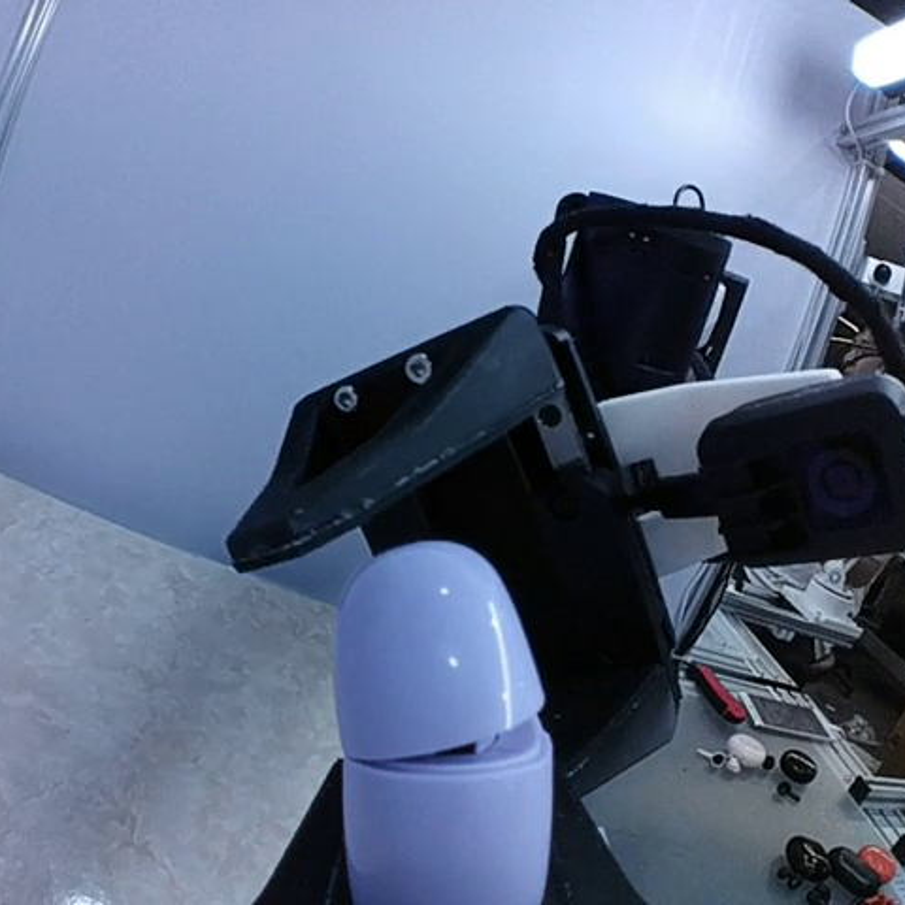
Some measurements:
Q: How far off are the gripper fingertips from the lilac charging case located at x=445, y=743, in cm? Answer in a sentence.
A: The lilac charging case sits 3.5 cm from the gripper's fingertips.
